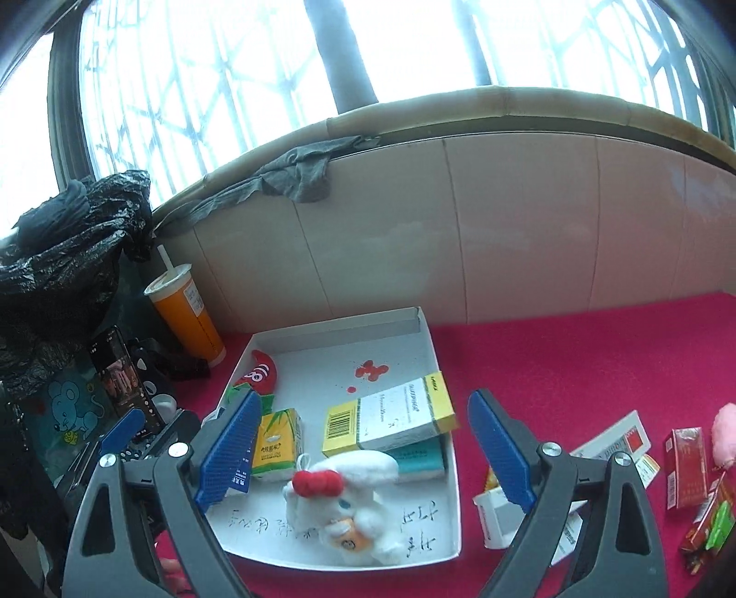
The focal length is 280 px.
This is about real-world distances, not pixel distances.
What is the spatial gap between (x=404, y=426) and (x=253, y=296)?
33.5 centimetres

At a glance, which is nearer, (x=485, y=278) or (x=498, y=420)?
(x=498, y=420)

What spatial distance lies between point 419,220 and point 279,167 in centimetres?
19.2

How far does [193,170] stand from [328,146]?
0.495m

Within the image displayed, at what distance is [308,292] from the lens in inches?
16.37

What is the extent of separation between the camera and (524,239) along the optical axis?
30.1 centimetres

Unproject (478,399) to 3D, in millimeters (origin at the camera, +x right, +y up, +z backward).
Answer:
(44, -34, -101)

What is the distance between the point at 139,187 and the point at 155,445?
467mm

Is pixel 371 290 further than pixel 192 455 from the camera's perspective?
Yes

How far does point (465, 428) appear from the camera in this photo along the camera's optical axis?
254 mm

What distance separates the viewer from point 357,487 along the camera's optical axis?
0.160m

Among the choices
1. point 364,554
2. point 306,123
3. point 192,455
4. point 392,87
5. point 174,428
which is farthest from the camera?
point 306,123

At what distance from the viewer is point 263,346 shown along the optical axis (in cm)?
41.3

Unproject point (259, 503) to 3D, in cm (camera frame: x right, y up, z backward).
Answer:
(-10.5, -19.2, -22.4)

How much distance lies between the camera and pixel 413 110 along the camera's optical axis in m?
0.269

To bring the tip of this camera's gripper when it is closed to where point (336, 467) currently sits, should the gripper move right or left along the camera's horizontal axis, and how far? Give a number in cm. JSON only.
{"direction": "left", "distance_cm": 2.0}

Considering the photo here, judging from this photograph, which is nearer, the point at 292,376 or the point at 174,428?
the point at 174,428

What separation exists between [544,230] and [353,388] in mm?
306

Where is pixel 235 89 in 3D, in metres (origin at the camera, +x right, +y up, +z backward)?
(-0.282, 0.488, -0.430)

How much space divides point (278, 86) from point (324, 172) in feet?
1.148

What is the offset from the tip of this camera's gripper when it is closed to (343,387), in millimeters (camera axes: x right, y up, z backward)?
(-27, -54, -208)

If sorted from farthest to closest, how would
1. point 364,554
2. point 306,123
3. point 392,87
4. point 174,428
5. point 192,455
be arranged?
point 306,123 → point 392,87 → point 364,554 → point 174,428 → point 192,455

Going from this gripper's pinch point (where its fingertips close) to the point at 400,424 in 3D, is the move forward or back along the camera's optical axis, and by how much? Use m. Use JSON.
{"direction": "forward", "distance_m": 0.088}

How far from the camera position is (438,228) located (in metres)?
0.322

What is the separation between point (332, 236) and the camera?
1.170ft

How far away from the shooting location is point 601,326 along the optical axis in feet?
0.961

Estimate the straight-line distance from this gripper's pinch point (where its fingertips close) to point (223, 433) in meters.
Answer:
0.070
